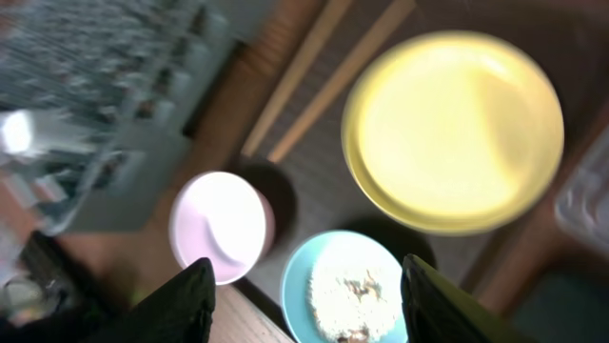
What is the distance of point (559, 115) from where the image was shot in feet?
0.831

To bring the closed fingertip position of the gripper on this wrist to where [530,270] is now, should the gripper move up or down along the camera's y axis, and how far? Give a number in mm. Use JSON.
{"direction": "down", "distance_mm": 51}

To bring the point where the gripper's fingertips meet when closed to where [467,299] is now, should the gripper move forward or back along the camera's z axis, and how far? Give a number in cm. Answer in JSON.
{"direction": "back", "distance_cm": 2.9}

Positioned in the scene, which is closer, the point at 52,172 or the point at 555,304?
the point at 555,304

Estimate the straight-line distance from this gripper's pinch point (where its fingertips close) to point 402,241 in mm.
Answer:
235

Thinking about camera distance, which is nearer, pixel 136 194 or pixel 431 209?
pixel 431 209

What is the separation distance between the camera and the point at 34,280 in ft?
1.564

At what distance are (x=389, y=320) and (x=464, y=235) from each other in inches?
4.20

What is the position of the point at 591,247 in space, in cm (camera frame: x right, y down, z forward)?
(23.7, 6.3, 25.0)

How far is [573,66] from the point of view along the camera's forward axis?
0.270 m

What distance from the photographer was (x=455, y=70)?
30.4cm

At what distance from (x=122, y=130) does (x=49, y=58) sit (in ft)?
1.145

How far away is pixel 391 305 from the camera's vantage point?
11.49 inches

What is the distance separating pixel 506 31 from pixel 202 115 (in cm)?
36.4

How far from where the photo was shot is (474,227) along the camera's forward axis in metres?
0.269

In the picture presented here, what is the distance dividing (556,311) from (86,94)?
2.154 ft

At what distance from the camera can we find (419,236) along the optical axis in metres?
0.300

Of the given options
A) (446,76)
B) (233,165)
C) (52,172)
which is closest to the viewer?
(446,76)

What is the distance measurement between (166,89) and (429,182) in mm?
307

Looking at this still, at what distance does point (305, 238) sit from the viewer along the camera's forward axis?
0.343 metres

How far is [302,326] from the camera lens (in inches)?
11.84

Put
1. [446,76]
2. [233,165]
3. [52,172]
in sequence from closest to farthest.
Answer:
[446,76] < [233,165] < [52,172]

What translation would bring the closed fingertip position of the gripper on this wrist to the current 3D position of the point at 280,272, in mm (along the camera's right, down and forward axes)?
(-24, 80, 254)

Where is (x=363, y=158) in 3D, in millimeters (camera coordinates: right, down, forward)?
(66, -12, 328)

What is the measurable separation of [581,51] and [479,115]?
0.096m

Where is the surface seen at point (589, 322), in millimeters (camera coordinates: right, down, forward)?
(230, 122, 245)

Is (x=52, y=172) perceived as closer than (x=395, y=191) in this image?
No
